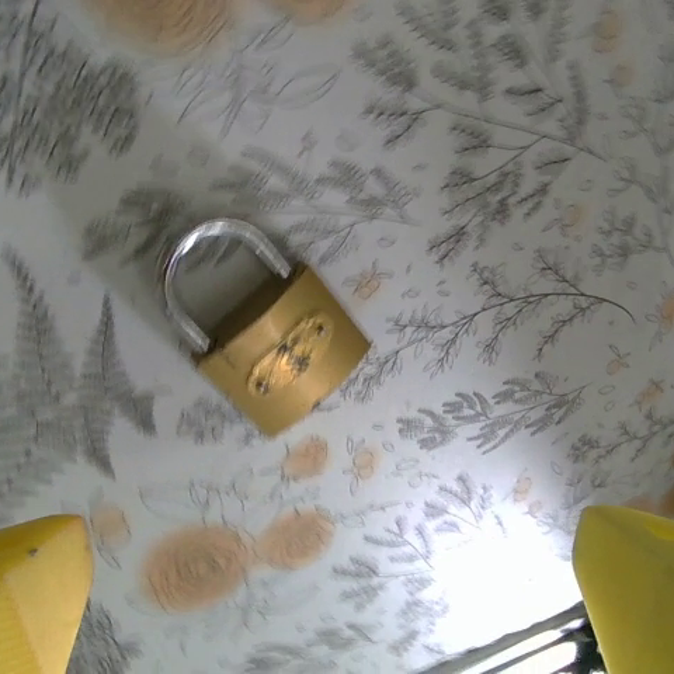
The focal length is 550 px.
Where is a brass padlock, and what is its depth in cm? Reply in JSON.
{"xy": [284, 350], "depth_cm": 17.0}
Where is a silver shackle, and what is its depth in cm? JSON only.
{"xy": [228, 228], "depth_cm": 16.8}
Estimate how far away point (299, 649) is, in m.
0.245
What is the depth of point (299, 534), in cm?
22.2
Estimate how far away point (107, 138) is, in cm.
14.6
